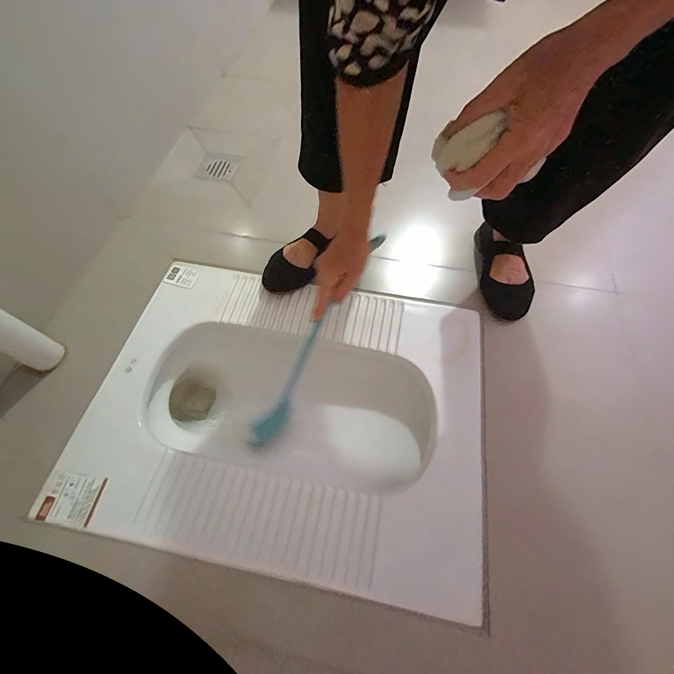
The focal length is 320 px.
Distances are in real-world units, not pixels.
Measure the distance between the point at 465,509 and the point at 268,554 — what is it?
264 mm

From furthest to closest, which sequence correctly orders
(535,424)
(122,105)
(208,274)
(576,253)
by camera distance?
(576,253)
(535,424)
(122,105)
(208,274)

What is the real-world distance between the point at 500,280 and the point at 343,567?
51.4 cm

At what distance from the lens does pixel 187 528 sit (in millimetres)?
413

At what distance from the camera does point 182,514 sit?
42.1 cm

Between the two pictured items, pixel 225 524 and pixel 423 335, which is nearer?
pixel 225 524

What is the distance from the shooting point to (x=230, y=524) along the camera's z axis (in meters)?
0.412

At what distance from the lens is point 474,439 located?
0.460 meters

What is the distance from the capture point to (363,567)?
1.295 ft

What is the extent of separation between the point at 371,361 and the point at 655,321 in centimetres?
80.2

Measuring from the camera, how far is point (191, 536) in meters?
0.408

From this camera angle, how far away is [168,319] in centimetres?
55.5

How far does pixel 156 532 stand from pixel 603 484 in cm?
87.2

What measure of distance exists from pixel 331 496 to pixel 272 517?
0.268 feet

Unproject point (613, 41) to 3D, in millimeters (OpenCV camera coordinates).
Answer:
(195, -208, 222)

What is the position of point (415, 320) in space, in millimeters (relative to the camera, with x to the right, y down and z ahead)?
(140, -30, 565)

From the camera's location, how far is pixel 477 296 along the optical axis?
57.9cm

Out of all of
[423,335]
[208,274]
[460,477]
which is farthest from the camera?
[208,274]

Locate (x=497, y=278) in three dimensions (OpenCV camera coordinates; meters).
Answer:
(0.291, -0.105, 0.570)

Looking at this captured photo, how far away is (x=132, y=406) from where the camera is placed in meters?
0.491

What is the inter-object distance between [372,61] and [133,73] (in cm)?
74.7

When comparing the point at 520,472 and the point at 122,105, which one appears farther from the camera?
the point at 520,472

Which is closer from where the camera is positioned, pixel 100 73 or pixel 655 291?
pixel 100 73
